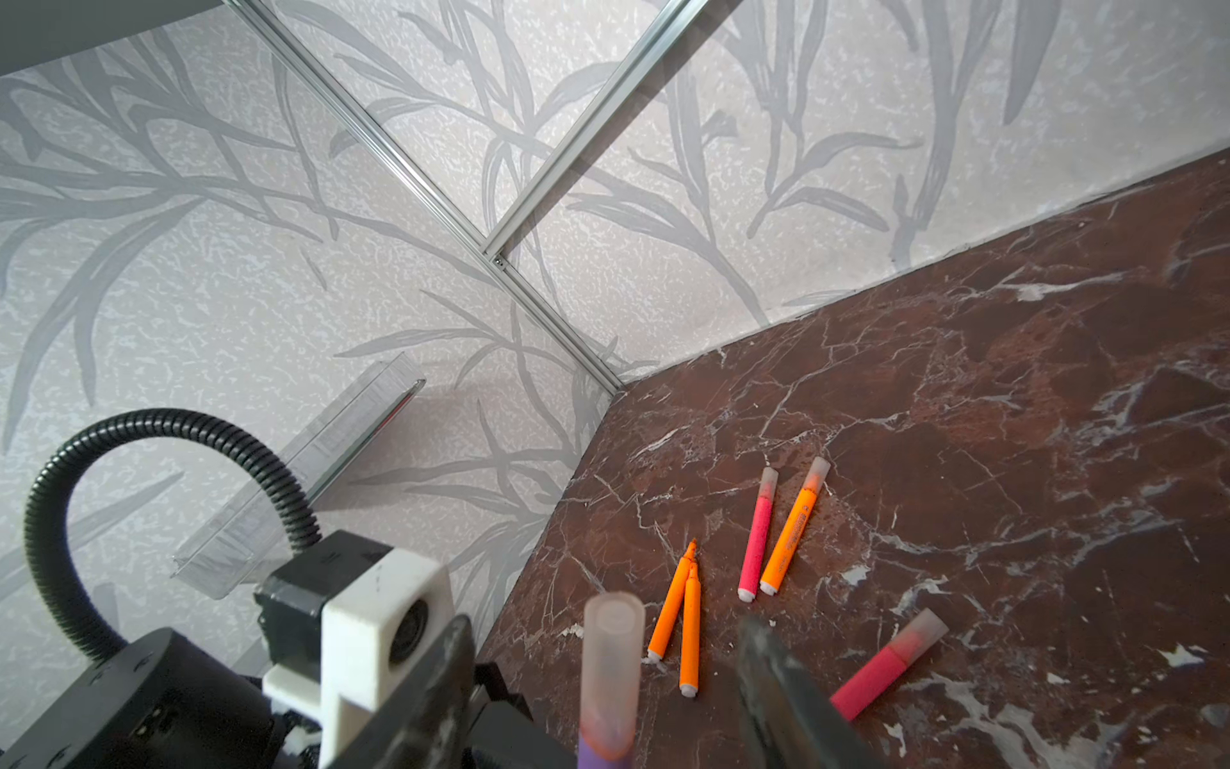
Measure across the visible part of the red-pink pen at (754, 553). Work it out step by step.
True span ≈ 13.4 cm
Edges: (745, 602), (771, 468)
Apparent span = √((771 − 745)² + (602 − 468)²) = 136 px
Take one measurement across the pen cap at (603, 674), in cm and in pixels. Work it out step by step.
True span ≈ 1.5 cm
Edges: (582, 673), (639, 677)
Apparent span = √((639 − 582)² + (677 − 673)²) = 57 px
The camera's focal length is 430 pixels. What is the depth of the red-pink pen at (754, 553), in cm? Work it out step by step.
Distance = focal length × true span / apparent span = 430 × 13.4 / 136 = 42.4 cm
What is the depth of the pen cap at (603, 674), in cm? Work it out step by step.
Distance = focal length × true span / apparent span = 430 × 1.5 / 57 = 11.3 cm
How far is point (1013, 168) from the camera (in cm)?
45.0
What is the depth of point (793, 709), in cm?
6.6
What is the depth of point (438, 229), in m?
0.855
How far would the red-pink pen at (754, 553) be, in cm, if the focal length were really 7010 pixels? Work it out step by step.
Distance = focal length × true span / apparent span = 7010 × 13.4 / 136 = 690.7 cm
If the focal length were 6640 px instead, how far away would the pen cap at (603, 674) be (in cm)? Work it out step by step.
Distance = focal length × true span / apparent span = 6640 × 1.5 / 57 = 174.7 cm
